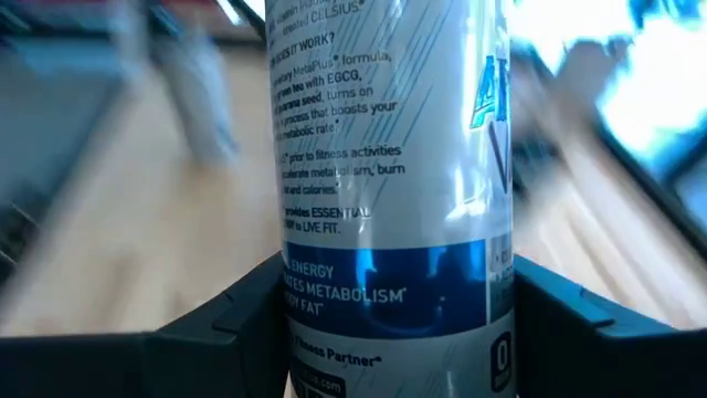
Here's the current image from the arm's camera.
What's the range from the camera to the spot at pixel x=591, y=363? Roughly is fine.
6 centimeters
Depth to the spot at pixel x=239, y=38, please. Roughly is fine.
65 centimeters
Quick one: the spot at pixel x=436, y=310 nearer the lens than the spot at pixel x=650, y=184? Answer yes or no.
yes
How far is the spot at pixel x=45, y=45 from where the picture was taken? Roughly is fine.
59 centimeters
Relative to the camera, is the spot at pixel x=108, y=299 farther off than the spot at pixel x=112, y=76? Answer yes or no.
no
